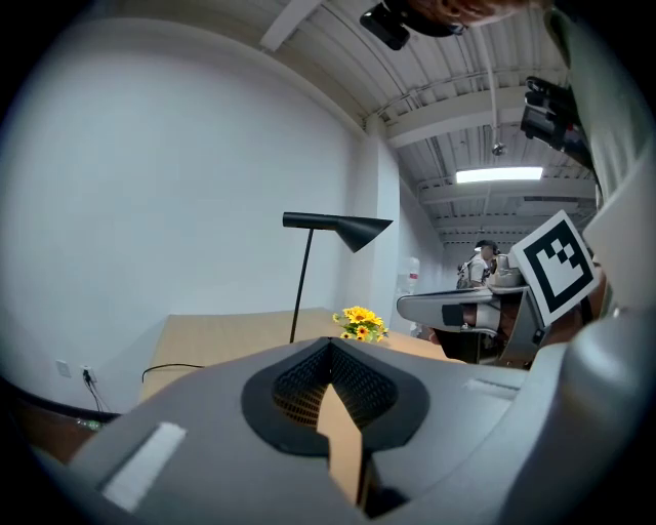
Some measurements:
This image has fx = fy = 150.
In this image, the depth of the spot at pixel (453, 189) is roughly 99.5 in.
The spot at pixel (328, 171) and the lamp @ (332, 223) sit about 40.0 in from each other.
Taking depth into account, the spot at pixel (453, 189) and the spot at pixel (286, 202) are 136.5 in apart.
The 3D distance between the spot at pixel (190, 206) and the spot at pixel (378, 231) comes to 33.3 in.
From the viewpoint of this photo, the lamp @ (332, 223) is 16.3 in away.
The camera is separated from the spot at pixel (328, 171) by 47.0 in.
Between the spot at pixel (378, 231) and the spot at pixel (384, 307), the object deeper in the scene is the spot at pixel (384, 307).
